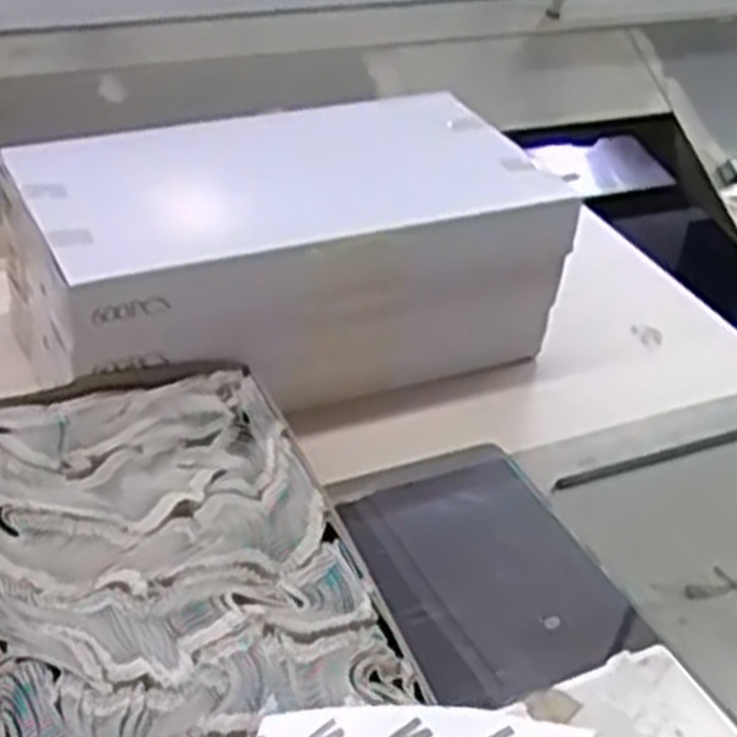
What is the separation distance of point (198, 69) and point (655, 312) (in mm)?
615

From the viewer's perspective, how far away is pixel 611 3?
1.457 meters

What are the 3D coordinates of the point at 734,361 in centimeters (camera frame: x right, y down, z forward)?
(24.9, -0.5, 78.5)

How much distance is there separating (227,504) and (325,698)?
116 millimetres

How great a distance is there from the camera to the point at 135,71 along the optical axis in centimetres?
116.4

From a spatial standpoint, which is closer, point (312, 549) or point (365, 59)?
point (312, 549)

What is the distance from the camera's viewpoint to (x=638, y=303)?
79.5 cm

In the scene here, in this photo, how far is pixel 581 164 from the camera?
2.376 metres

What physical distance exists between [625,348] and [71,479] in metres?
0.397

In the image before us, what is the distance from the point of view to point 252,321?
2.022ft

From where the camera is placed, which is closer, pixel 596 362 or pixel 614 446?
pixel 614 446

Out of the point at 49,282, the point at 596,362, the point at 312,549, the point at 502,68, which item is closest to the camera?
the point at 312,549

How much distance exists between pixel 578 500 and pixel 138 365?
26.0cm

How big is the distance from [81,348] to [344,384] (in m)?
0.173

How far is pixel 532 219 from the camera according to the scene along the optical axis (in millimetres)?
659

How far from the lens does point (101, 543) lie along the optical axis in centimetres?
50.1

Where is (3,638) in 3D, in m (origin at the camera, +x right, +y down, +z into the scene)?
(-0.149, 0.110, 0.452)

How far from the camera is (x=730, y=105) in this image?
1.433m

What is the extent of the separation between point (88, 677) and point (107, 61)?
89.0cm

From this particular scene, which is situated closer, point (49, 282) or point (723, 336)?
point (49, 282)

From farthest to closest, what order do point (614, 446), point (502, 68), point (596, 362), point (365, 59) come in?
point (502, 68) > point (365, 59) > point (596, 362) > point (614, 446)

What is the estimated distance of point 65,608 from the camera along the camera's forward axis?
47.3 cm

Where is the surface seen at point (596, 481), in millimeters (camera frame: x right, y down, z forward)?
(132, 66, 660)
